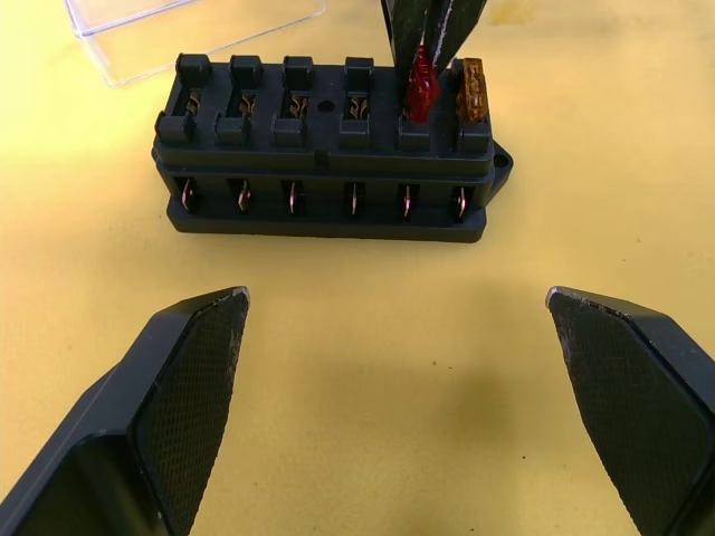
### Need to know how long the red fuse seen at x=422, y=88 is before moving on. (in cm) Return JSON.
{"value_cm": 2}

